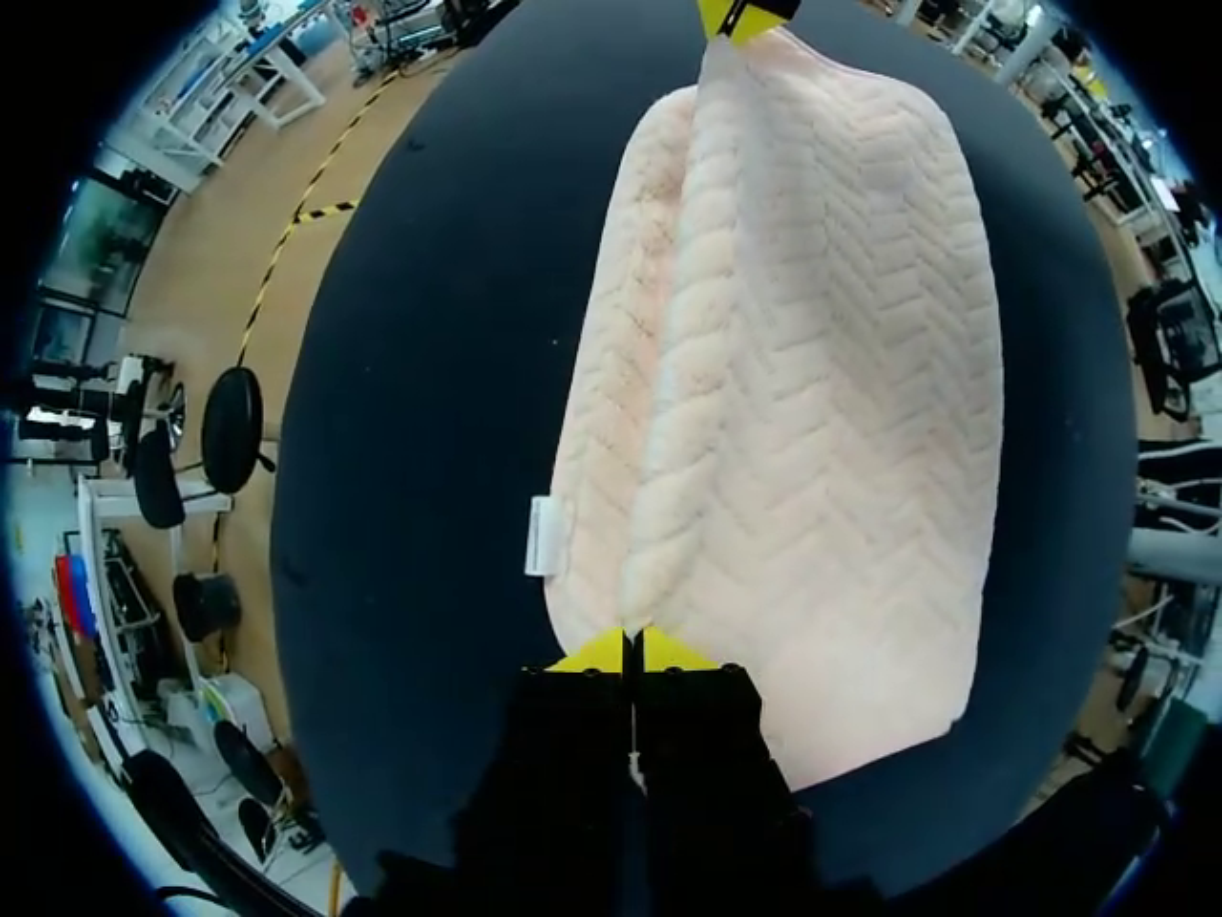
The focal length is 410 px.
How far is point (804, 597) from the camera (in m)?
0.136
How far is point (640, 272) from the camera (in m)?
0.138
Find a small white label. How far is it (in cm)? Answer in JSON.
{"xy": [547, 535], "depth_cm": 15.3}
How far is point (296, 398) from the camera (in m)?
0.164
